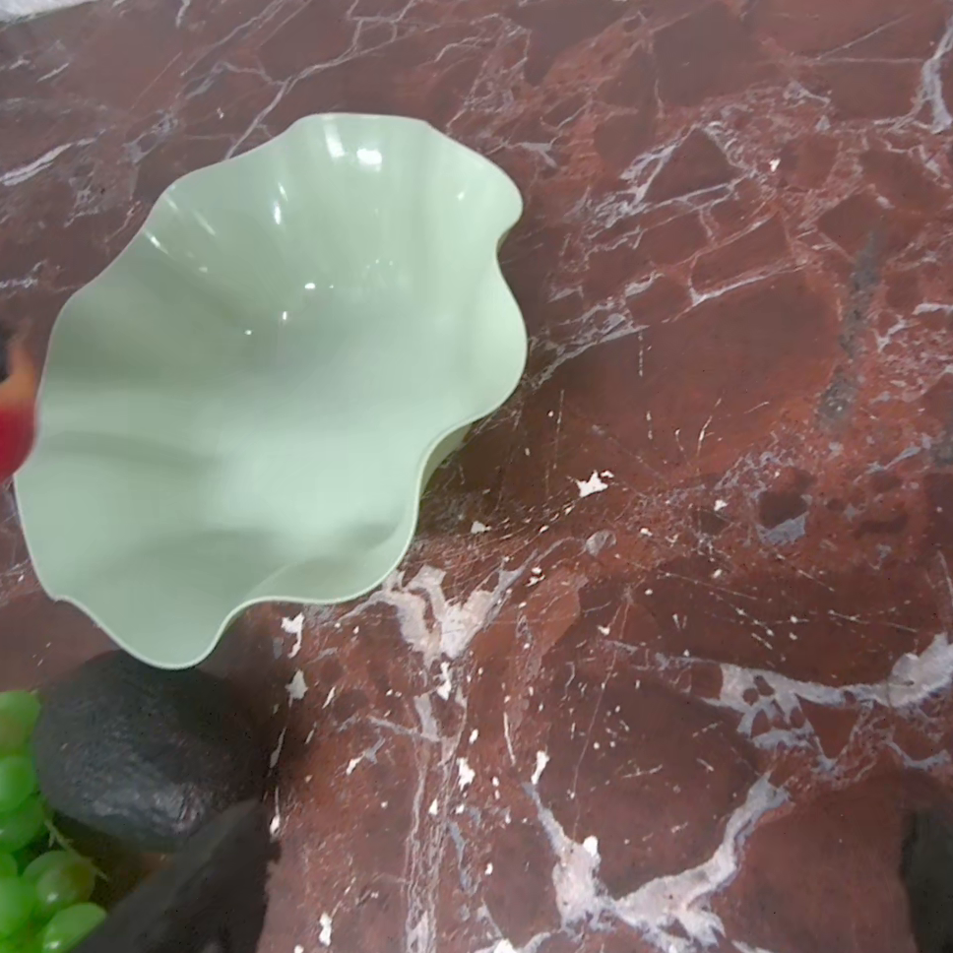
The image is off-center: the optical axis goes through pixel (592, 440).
Prompt: Estimate the offset from the camera to the dark avocado in mm, expressed along x right, y down, z forward.
Response: [-142, 95, 221]

